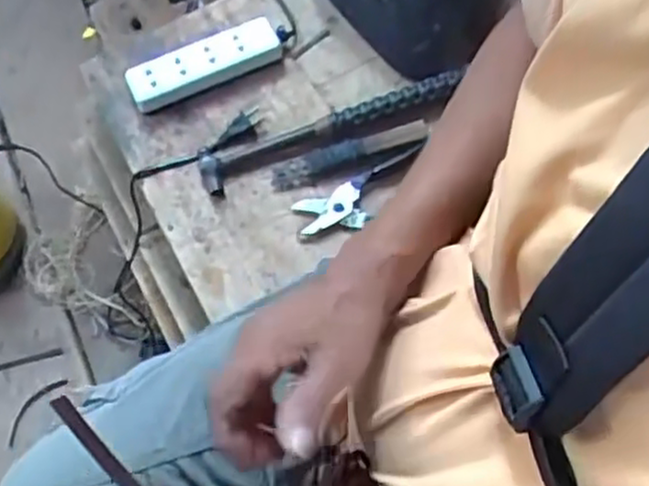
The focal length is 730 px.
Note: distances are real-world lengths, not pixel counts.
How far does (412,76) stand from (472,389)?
0.489m

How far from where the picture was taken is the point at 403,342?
1.348 ft

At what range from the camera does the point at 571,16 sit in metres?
0.297

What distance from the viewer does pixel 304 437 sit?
366mm

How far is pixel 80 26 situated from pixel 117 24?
6.6 cm

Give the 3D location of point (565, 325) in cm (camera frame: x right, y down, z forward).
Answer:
(9.5, 3.2, 29.5)

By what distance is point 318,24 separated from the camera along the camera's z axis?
32.85 inches

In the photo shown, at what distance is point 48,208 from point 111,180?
351mm

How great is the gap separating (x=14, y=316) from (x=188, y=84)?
45.9 cm

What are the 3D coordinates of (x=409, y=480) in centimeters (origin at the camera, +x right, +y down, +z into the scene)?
(4.4, 12.2, 38.4)

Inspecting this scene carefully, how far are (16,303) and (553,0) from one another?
33.72 inches

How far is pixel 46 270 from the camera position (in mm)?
1036

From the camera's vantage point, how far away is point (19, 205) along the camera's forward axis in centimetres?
111.2

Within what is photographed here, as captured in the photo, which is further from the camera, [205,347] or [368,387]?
[205,347]

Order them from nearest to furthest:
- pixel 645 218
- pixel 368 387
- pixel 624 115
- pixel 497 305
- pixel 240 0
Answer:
pixel 645 218 < pixel 624 115 < pixel 497 305 < pixel 368 387 < pixel 240 0

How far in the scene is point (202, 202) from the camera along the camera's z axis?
0.737m

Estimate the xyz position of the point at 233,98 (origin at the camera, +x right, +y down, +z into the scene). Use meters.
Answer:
(-0.098, -0.156, 0.785)

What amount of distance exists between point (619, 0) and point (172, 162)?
0.552m

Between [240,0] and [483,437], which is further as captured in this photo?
[240,0]

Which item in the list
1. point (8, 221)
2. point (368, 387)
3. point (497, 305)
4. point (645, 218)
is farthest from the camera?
point (8, 221)

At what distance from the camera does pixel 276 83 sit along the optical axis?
0.793 meters

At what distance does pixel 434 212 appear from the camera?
42.5 centimetres

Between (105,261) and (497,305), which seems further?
(105,261)
